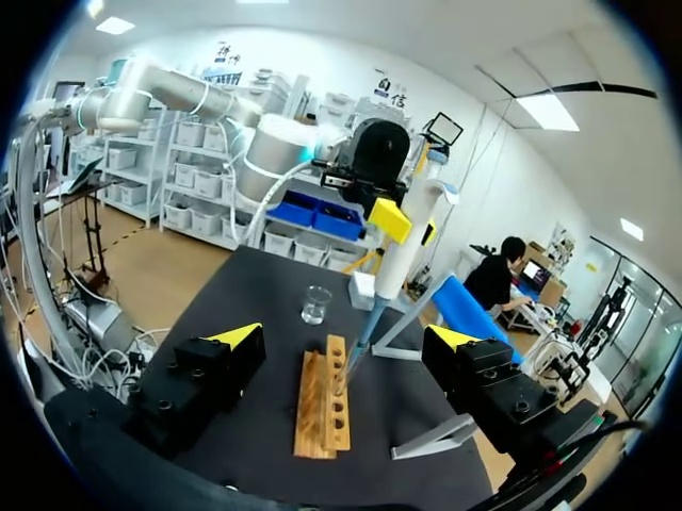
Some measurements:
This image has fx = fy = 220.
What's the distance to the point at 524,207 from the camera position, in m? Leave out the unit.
2.565

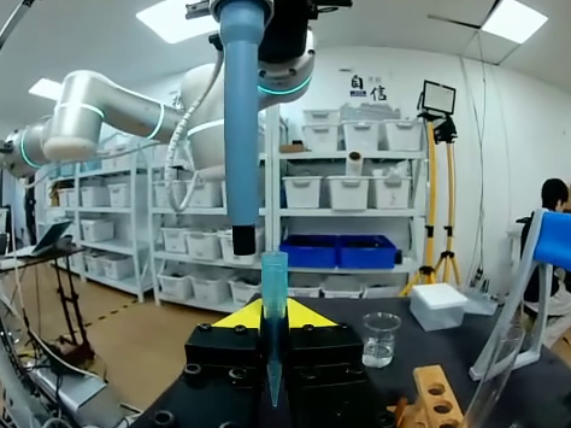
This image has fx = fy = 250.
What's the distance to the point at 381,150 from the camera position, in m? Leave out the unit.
1.803

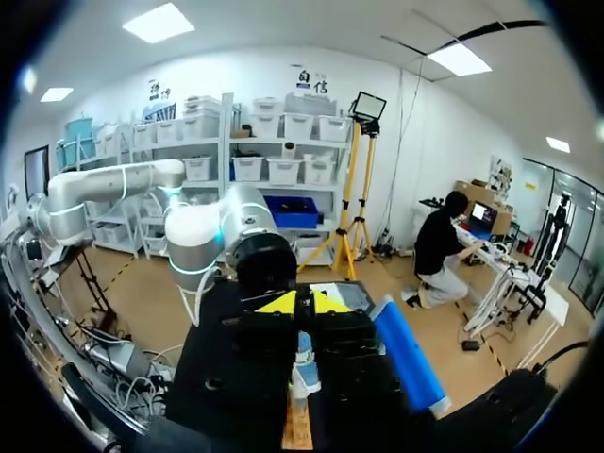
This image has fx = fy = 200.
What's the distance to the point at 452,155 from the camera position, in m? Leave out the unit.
2.404

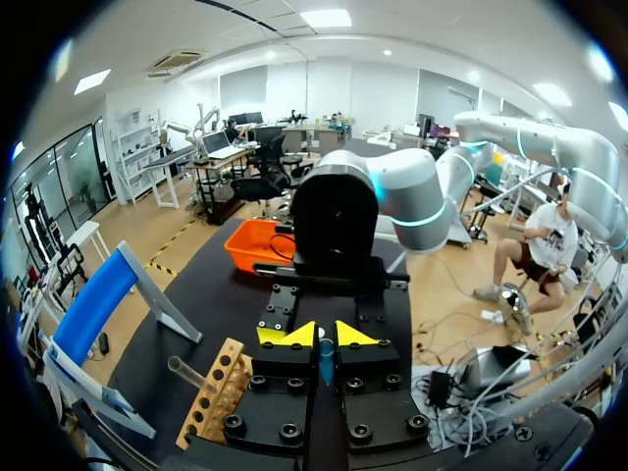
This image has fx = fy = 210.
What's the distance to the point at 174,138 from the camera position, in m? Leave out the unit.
3.455

